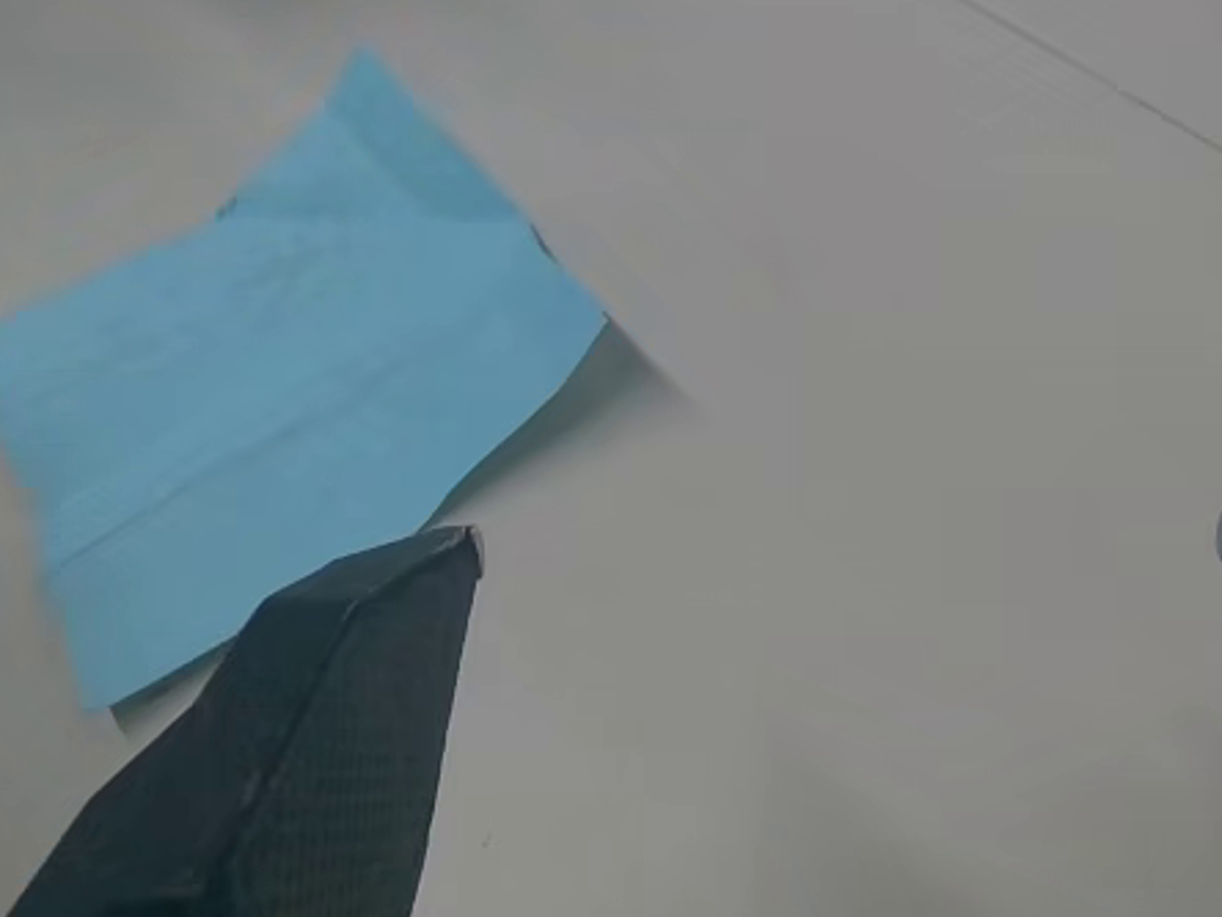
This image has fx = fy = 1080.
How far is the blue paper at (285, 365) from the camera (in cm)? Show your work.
Physical size ≈ 12.6 cm
Edges: (40, 545), (509, 202)
Apparent size = √((509 - 40)² + (545 - 202)²) = 581 px
Depth = focal length · physical size / apparent size = 1080 · 12.6 / 581 = 23.4 cm
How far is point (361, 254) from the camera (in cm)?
25.9
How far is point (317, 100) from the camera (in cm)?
29.3
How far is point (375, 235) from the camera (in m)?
0.262
